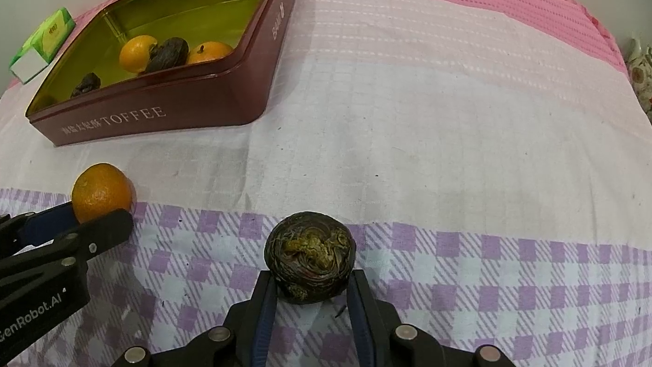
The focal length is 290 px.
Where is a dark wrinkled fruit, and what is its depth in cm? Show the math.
Position in the image: (311, 251)
Edges: (294, 214), (329, 298)
Apparent size = √((329 - 294)² + (298 - 214)²) = 91 px
Actual size ≈ 3.8 cm
Depth = focal length · actual size / apparent size = 290 · 3.8 / 91 = 12.1 cm
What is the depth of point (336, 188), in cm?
14.5
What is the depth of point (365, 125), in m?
0.158
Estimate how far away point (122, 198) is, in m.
0.142
